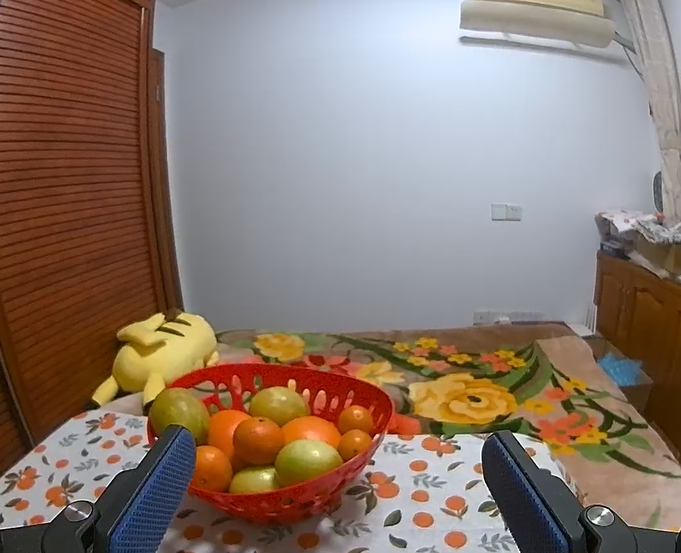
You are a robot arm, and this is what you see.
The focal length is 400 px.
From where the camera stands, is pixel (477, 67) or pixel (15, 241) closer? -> Pixel (15, 241).
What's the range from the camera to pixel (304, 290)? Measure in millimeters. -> Around 2336mm.
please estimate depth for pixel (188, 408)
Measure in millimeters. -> Around 326mm.
